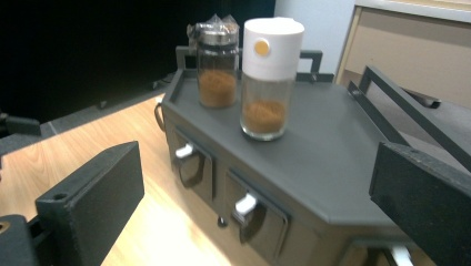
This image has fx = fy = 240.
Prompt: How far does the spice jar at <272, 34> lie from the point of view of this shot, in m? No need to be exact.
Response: 0.23 metres

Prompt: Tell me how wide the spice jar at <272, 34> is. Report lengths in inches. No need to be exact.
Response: 2 inches

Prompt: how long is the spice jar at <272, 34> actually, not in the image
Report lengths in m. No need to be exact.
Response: 0.14 metres

